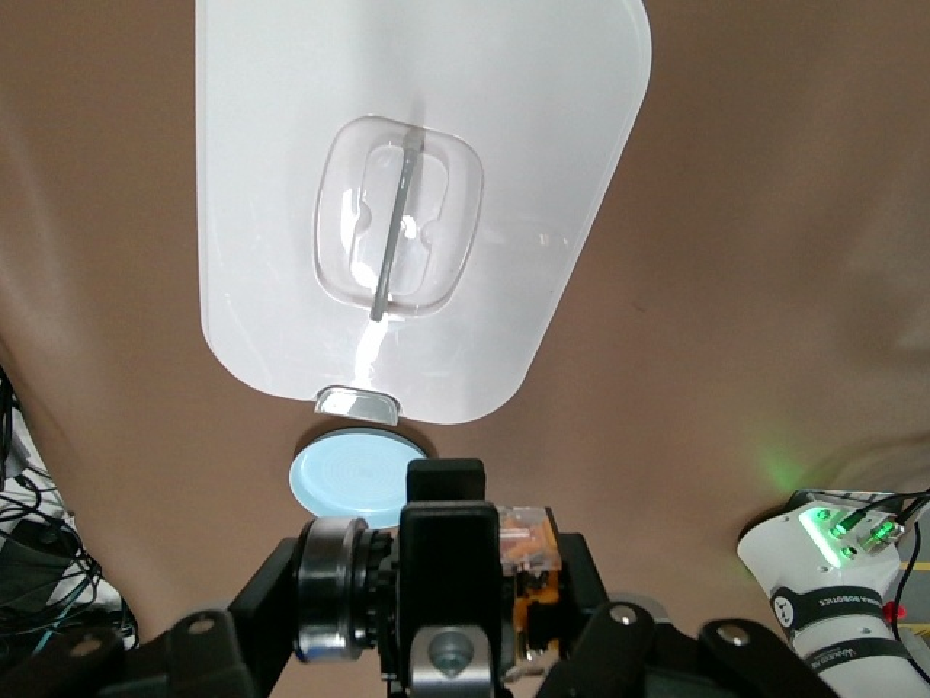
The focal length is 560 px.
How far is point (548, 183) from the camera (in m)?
0.333
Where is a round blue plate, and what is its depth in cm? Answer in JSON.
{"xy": [350, 471], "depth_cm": 69.7}
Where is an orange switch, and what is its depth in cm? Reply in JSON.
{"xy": [519, 559], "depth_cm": 13.5}
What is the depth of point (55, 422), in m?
0.646
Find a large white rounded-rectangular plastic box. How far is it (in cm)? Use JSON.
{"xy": [438, 87], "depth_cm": 29.8}
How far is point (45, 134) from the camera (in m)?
0.452
